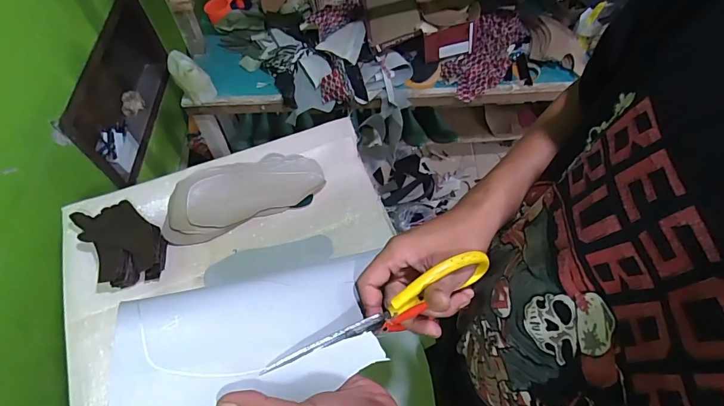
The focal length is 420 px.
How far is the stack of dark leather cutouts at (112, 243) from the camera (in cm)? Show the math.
Endpoints: (121, 200), (154, 279)
Real span: about 15.8 cm
Apparent span = sqrt((154 - 121)^2 + (279 - 200)^2) = 86 px
Depth = focal length * real span / apparent span = 420 * 15.8 / 86 = 77.2 cm
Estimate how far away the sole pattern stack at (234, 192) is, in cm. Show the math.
Endpoints: (162, 227), (322, 168)
Real span: about 34.3 cm
Apparent span = sqrt((322 - 162)^2 + (227 - 168)^2) = 171 px
Depth = focal length * real span / apparent span = 420 * 34.3 / 171 = 84.2 cm
